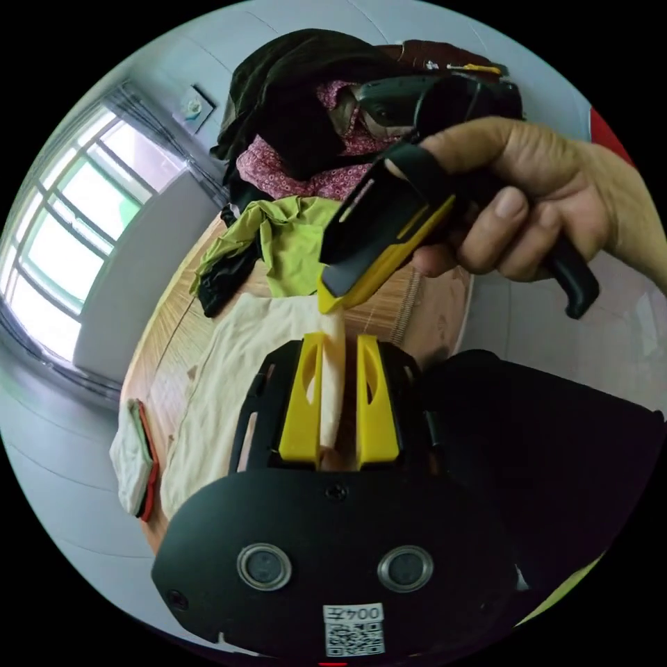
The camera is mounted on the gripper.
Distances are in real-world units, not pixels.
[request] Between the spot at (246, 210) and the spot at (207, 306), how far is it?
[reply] 11.3 inches
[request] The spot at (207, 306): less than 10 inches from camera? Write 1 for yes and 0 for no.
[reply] 0
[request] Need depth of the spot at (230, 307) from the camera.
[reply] 17.4 inches
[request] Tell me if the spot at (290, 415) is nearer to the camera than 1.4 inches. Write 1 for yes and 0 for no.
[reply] 0
